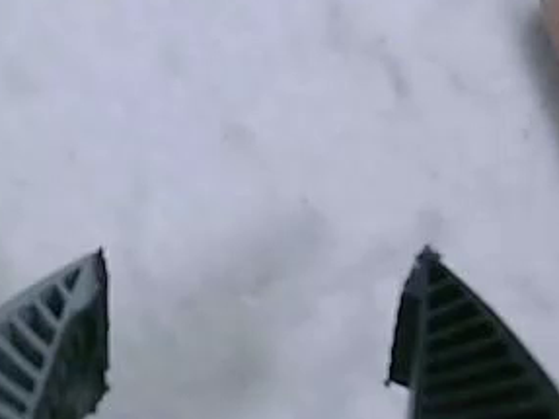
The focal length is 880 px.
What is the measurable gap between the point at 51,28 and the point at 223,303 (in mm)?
61

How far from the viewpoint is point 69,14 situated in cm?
16.3

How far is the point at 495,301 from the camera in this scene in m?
0.156

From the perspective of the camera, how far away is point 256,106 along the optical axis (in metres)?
0.160

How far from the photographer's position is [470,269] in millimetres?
156

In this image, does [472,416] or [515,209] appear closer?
[472,416]

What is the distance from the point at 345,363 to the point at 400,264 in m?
0.019

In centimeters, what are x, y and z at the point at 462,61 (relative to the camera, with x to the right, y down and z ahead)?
(3.2, -2.6, 16.0)

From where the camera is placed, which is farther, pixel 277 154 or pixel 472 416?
pixel 277 154

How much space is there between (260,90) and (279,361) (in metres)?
0.048

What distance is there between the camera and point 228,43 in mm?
162

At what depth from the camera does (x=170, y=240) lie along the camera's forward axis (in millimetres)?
157

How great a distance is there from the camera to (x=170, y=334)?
155 millimetres

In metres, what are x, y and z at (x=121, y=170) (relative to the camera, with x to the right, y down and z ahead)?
(-0.029, -0.007, 0.159)

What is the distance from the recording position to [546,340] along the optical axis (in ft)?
0.507

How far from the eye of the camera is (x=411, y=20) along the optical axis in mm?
161

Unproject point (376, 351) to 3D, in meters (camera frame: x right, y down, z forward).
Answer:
(0.016, 0.024, 0.154)

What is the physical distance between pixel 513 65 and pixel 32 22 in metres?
0.088

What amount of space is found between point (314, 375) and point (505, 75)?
6.2 cm

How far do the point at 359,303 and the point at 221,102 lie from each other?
4.3 cm
